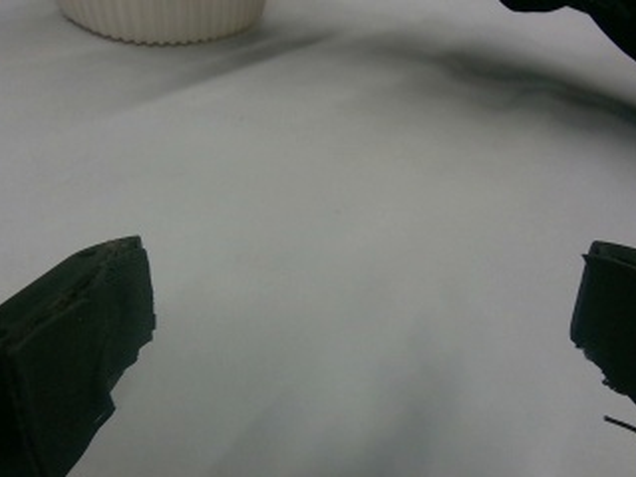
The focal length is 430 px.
Give me the range from the camera to the spot at pixel 301,374. [millimeters]
Answer:
145 mm.
is the spot at pixel 163,58 closer than 500 mm to the camera
Answer:
Yes.
what depth is the spot at pixel 422,104 at
[millimeters]
Answer:
286 mm.
Depth to the spot at pixel 567,297, please. [millimeters]
Answer:
190 mm.
